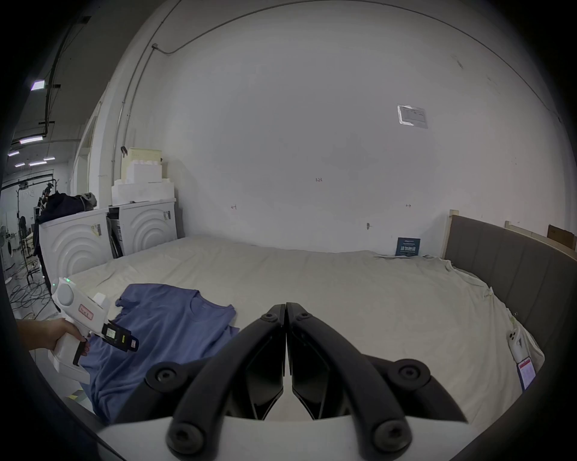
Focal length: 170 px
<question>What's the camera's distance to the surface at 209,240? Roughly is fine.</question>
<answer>Approx. 123 cm.</answer>
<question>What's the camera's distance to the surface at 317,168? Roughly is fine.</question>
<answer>Approx. 105 cm.</answer>
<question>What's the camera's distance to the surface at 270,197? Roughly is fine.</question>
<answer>Approx. 118 cm.</answer>
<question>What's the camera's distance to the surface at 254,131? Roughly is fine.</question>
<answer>Approx. 111 cm.</answer>
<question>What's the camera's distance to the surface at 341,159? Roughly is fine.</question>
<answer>Approx. 100 cm.</answer>
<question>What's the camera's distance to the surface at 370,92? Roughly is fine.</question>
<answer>Approx. 83 cm.</answer>
